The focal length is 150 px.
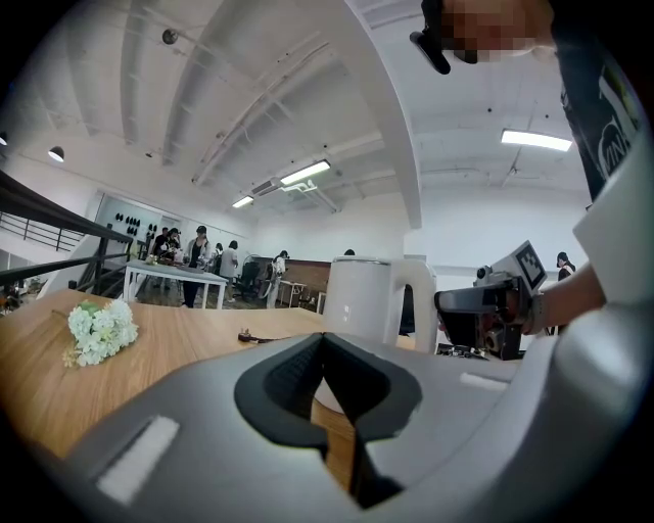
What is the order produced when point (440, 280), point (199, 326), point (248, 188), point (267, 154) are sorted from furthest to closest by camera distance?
point (248, 188), point (267, 154), point (440, 280), point (199, 326)

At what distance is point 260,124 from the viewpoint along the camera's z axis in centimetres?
229.5

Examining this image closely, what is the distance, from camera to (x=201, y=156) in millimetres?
3124

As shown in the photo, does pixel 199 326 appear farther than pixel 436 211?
No

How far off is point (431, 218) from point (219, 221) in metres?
6.677

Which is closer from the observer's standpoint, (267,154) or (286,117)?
(286,117)

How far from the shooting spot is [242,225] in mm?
5848

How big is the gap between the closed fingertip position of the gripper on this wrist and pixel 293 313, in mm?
923

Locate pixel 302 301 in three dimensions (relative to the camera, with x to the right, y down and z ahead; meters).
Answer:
(-0.535, 1.100, 3.825)

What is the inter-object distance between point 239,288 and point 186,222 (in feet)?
10.116

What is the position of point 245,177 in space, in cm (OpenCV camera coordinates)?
(-237.4, -248.8, 407.4)

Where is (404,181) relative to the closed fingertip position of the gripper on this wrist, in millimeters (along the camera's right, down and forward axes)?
(935, -968, 1472)

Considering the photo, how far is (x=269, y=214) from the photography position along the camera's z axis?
5943 millimetres

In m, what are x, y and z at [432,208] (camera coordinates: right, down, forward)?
(2.333, -1.074, 2.821)

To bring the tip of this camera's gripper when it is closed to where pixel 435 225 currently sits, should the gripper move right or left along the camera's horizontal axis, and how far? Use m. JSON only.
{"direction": "right", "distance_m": 2.319}

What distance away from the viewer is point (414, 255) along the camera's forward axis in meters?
2.704

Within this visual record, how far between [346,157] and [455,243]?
9.069 ft

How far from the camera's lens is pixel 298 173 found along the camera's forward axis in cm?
282.7

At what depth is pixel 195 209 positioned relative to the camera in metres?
4.390

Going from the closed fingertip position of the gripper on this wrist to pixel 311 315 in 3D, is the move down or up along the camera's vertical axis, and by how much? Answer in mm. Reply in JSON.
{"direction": "down", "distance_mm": 312}

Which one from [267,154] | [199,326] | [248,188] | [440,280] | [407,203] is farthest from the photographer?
[248,188]

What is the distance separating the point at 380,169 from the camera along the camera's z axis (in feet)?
9.608

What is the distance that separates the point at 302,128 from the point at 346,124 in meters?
0.808

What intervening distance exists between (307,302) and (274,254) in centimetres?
232.0

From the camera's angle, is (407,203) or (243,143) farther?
(243,143)

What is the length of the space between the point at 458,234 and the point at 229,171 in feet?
19.852

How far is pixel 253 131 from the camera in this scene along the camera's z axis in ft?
8.080
